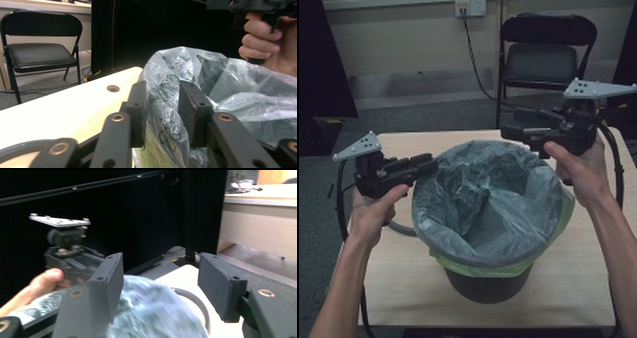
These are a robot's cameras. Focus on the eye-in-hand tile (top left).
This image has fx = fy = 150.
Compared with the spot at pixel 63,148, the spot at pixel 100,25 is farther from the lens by 139.1 cm.
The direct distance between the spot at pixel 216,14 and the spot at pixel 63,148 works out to 127.3 cm.
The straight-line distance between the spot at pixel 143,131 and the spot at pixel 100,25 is 155.5 cm.
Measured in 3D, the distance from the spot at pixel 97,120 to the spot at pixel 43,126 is 12.7 cm.
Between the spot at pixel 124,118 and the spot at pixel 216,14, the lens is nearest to the spot at pixel 124,118.
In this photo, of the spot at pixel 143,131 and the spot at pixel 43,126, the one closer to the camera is the spot at pixel 143,131.
